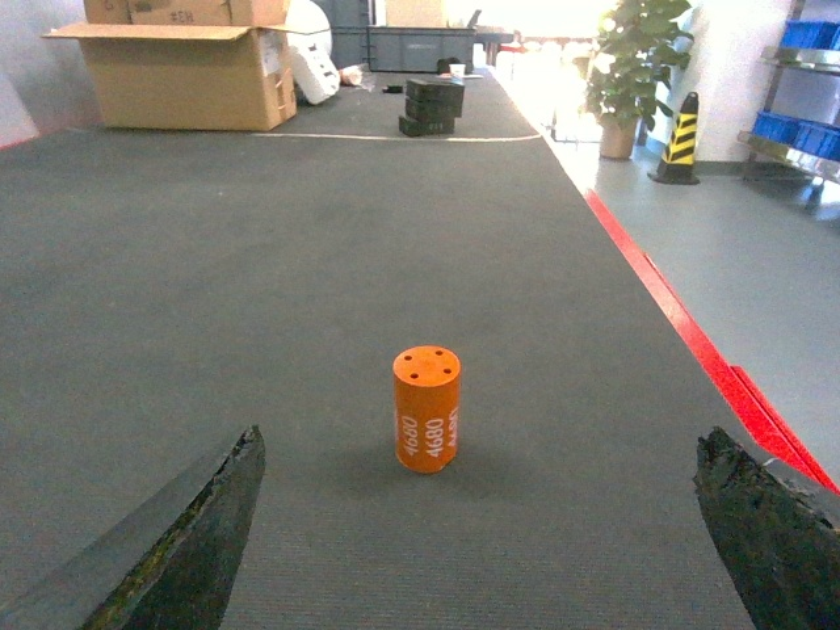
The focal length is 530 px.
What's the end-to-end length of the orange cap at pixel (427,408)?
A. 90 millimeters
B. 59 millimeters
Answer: A
